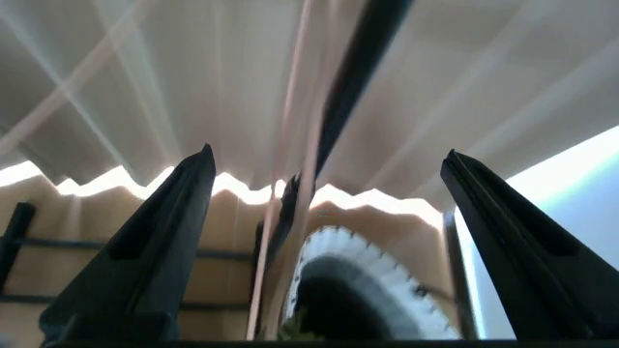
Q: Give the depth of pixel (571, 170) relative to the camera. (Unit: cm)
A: About 77.6 cm.
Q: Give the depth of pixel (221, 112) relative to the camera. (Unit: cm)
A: About 75.5 cm.
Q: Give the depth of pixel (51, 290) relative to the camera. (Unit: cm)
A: About 84.5 cm.
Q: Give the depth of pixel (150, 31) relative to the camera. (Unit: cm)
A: About 53.0 cm.
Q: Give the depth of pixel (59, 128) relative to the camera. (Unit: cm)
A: About 73.7 cm.
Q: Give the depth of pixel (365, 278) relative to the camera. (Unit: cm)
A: About 75.4 cm.
